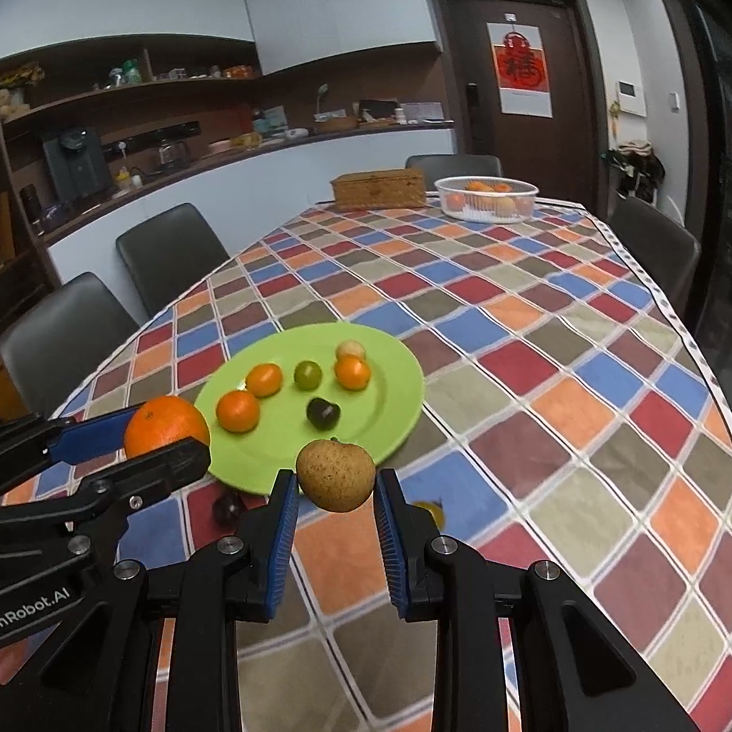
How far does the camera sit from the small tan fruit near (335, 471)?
11 centimeters
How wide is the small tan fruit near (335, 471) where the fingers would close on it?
3 centimeters
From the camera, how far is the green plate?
29 centimeters
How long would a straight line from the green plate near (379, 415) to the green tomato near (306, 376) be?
8 centimeters
